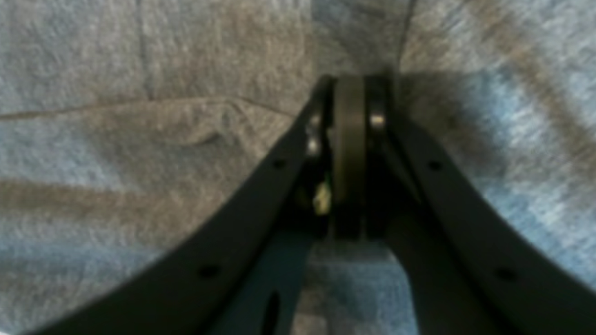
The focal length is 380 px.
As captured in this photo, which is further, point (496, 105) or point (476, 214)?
point (496, 105)

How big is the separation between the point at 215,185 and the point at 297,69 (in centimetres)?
5.5

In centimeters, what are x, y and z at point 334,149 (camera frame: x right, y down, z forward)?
(0.9, -0.4, 9.1)

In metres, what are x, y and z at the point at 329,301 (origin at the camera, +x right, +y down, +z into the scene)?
(0.013, 0.050, 0.147)

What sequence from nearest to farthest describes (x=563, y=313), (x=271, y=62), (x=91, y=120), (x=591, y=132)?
1. (x=563, y=313)
2. (x=591, y=132)
3. (x=271, y=62)
4. (x=91, y=120)

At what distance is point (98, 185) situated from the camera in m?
0.165

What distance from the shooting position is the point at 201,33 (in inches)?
4.81

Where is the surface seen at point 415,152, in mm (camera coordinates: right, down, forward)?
(26, -3, 82)

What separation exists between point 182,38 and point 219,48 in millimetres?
13

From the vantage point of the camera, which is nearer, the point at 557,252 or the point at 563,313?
the point at 563,313

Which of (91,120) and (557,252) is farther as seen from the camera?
(91,120)

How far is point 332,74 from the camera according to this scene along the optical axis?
111 millimetres

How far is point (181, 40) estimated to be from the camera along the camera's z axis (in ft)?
0.412

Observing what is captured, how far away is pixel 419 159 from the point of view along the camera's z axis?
80mm

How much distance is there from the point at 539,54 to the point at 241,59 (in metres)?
0.087

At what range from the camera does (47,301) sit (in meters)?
0.207

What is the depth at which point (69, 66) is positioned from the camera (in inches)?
5.75

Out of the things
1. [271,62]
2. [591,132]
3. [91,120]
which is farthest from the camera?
[91,120]

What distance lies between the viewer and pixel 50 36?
0.144 m

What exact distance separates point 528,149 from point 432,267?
54 mm

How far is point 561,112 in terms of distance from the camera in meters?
0.093

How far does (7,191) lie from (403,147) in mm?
181

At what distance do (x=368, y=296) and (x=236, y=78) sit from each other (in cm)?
8.9
